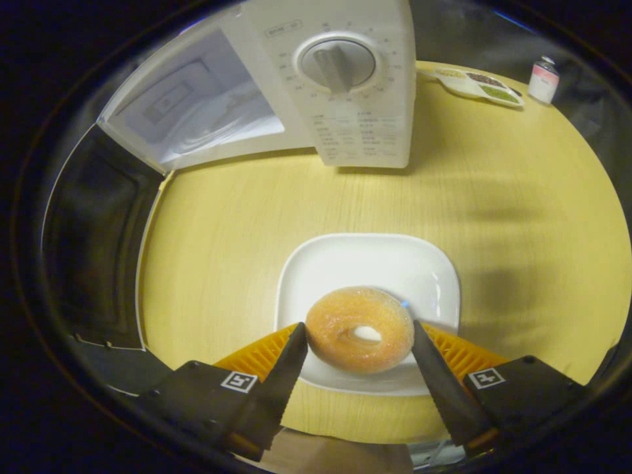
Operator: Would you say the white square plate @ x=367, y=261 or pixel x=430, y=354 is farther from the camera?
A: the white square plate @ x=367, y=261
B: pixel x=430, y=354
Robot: A
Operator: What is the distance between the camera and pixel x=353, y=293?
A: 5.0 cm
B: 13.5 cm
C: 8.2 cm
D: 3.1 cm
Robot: B
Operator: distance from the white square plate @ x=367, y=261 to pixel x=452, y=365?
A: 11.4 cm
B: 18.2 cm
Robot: A
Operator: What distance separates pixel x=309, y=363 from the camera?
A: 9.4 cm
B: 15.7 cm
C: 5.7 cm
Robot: B
